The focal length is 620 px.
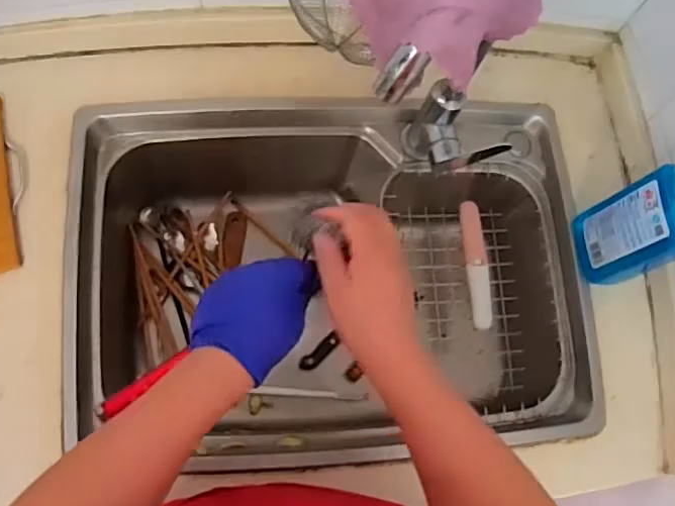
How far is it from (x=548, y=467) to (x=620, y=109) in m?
0.488

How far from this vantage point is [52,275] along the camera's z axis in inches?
25.12

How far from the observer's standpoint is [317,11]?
51.6 cm

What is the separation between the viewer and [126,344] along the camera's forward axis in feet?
2.518

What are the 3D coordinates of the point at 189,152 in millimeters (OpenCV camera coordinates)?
(-214, -146, 877)

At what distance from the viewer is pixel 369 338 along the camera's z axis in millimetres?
444

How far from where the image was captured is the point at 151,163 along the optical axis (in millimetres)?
864

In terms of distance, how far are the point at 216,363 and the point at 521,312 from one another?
49.6cm

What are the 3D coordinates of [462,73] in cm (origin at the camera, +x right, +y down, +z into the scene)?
(8.4, -12.0, 40.0)

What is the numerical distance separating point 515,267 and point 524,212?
74 millimetres

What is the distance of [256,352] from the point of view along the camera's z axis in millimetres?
438

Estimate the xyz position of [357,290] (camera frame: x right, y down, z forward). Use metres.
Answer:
(0.015, 0.027, 0.455)

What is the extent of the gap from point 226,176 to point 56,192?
278 millimetres

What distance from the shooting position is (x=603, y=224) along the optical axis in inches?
26.80

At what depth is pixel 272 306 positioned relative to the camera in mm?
456

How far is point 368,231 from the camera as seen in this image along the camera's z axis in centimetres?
47.9
